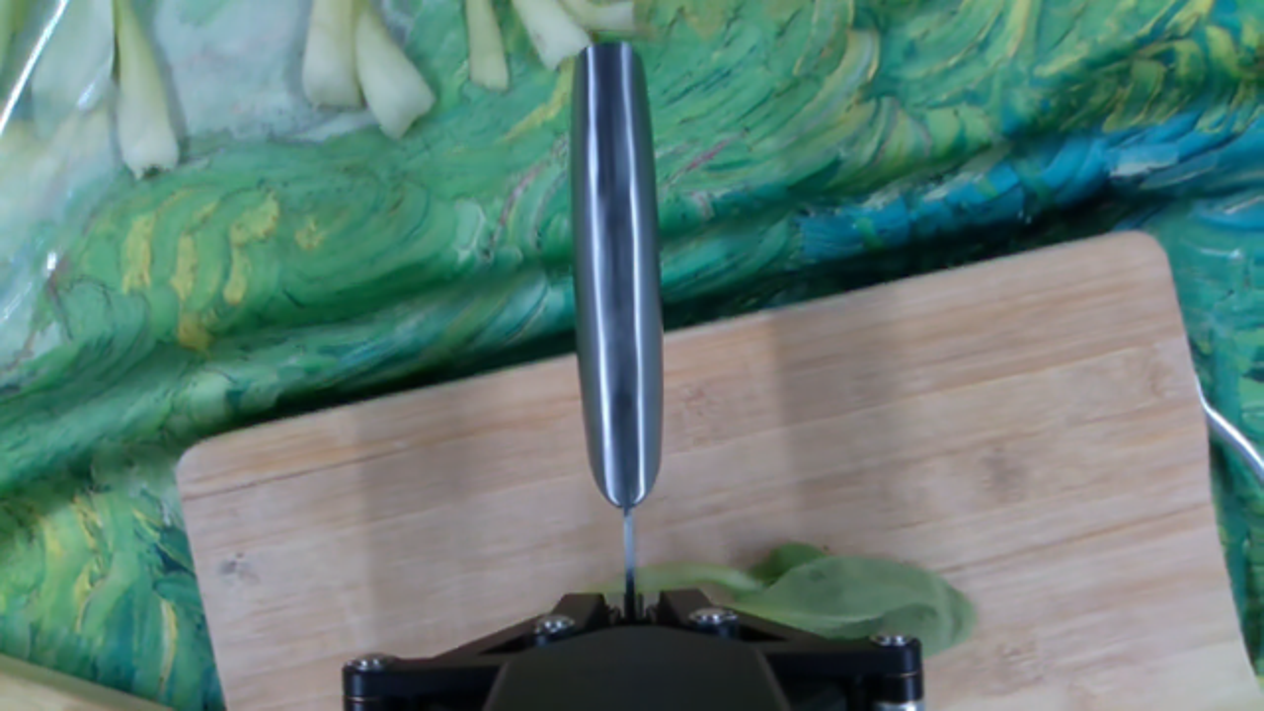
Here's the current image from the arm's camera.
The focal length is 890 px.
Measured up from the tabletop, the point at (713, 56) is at 0 cm.
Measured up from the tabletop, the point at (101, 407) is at 2 cm.
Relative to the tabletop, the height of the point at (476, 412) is 2 cm.
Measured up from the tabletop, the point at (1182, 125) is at 2 cm.
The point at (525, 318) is 2 cm above the tabletop.
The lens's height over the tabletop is 31 cm.
